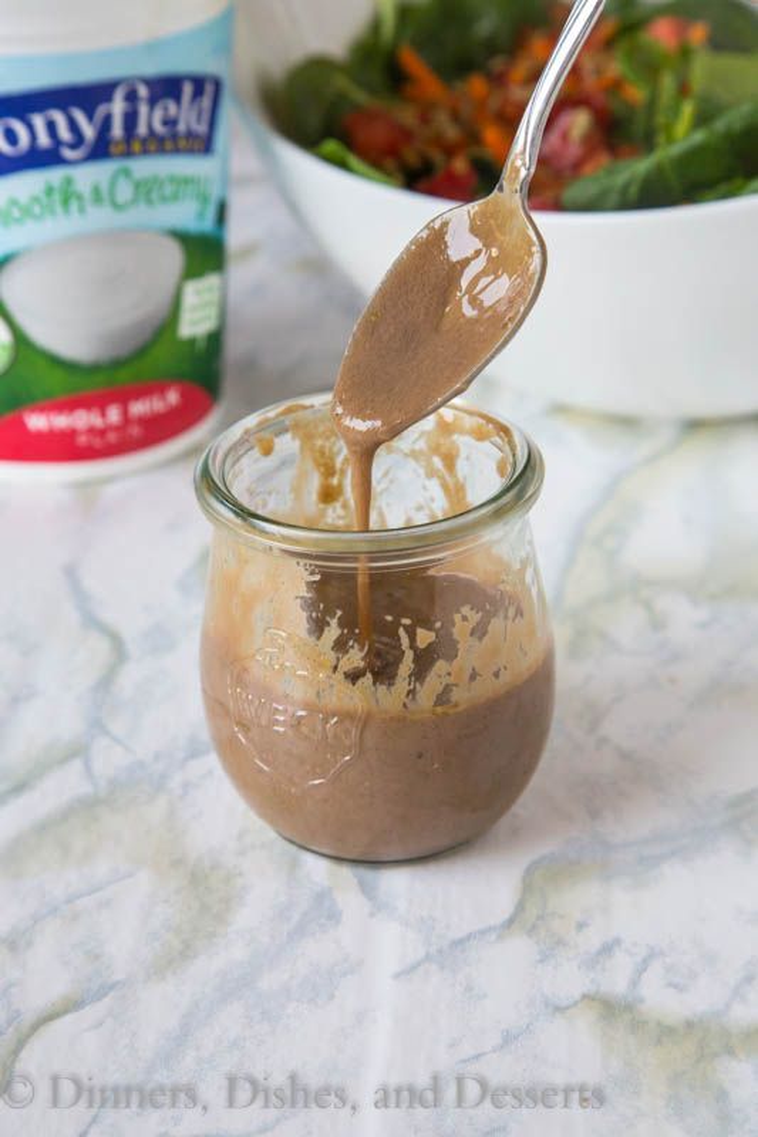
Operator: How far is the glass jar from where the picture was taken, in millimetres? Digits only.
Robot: 422
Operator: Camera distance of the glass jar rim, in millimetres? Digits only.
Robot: 409
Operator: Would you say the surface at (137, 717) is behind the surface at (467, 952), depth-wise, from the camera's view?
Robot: Yes
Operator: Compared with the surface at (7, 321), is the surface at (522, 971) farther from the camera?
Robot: No
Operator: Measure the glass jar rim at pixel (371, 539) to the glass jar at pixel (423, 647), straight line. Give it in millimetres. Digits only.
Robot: 27
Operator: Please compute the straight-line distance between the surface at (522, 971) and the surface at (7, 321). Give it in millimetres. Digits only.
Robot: 255
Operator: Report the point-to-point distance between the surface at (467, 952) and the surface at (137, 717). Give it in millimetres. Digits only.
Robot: 115
